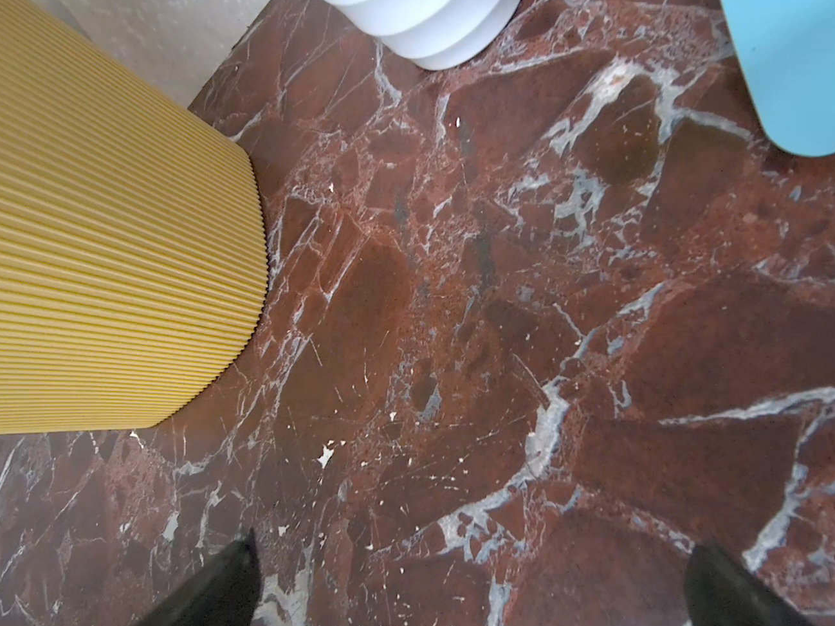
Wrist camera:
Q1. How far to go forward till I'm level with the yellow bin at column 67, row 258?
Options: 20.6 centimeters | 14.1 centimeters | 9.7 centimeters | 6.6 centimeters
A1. 14.1 centimeters

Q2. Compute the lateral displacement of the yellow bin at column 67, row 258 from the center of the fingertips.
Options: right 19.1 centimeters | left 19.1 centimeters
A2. left 19.1 centimeters

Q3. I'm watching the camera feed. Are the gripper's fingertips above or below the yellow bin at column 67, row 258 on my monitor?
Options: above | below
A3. below

